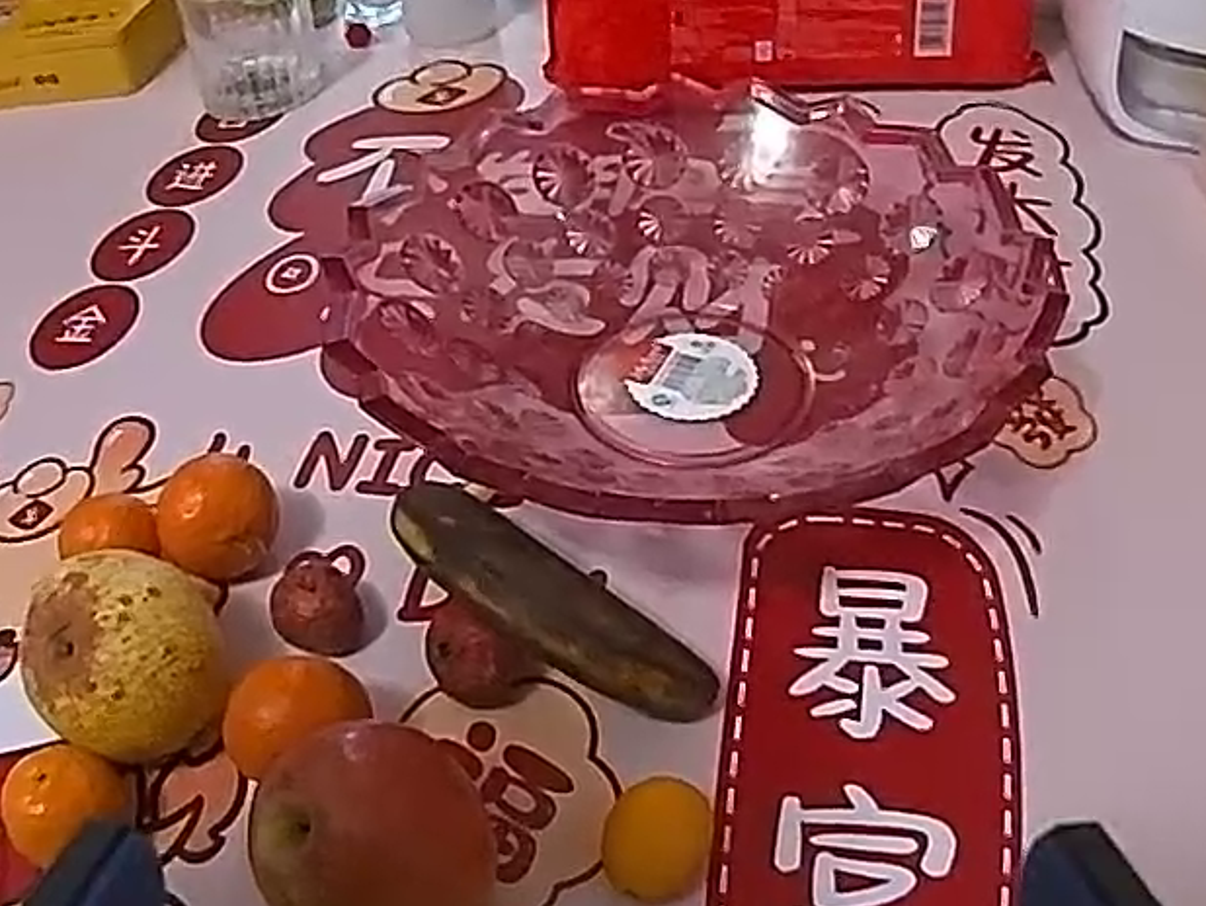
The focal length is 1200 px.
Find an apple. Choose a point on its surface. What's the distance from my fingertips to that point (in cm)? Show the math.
Where the fingertips would meet: at (599, 833), depth ≈ 12.9 cm
Apple: at (373, 848), depth ≈ 29.4 cm
Ahead = object depth - fingertip depth = 29.4 - 12.9 = 16.5 cm
Right of the fingertips ≈ -5.6 cm
Down from the fingertips ≈ 5.2 cm
Total distance = √(ahead² + right² + down²) = √(16.5² + (-5.6)² + 5.2²) = 18.2 cm
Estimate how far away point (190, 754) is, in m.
0.374
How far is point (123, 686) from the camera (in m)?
0.337
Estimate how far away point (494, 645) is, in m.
0.367
